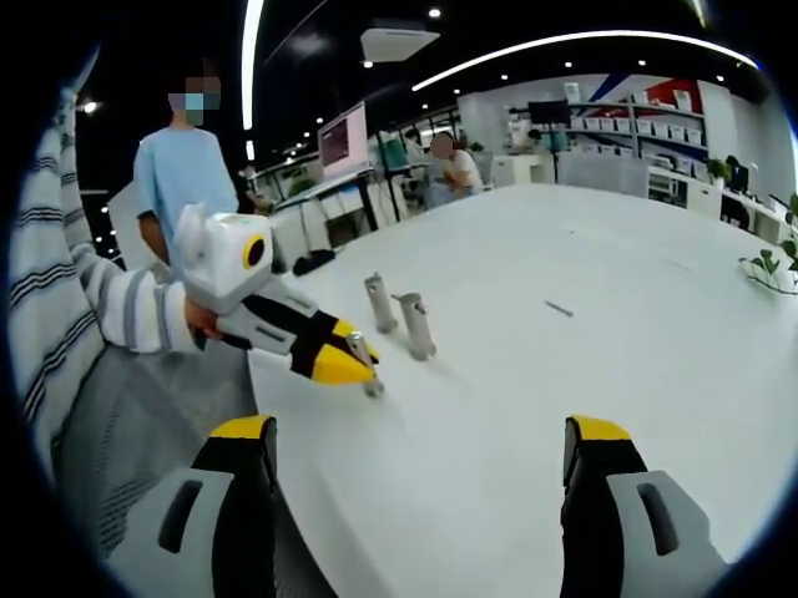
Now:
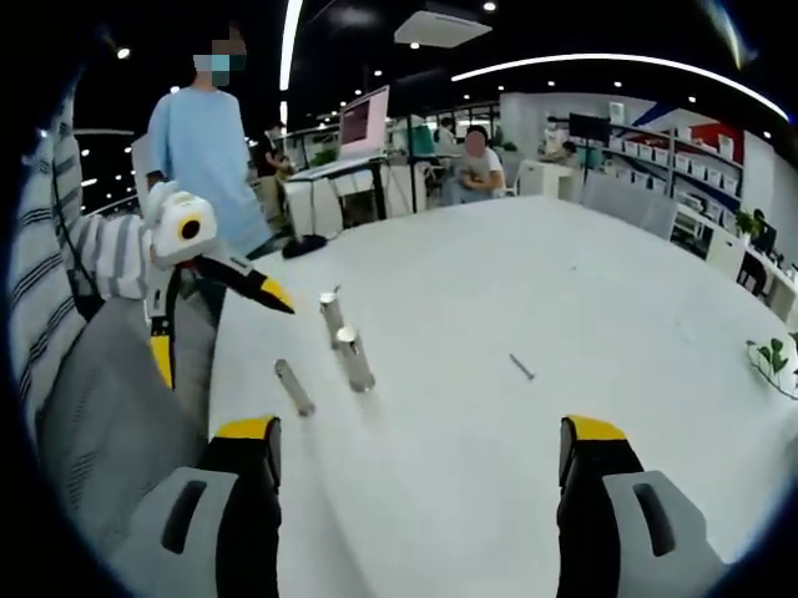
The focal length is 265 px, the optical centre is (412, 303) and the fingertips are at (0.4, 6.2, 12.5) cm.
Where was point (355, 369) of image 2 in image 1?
[417, 338]
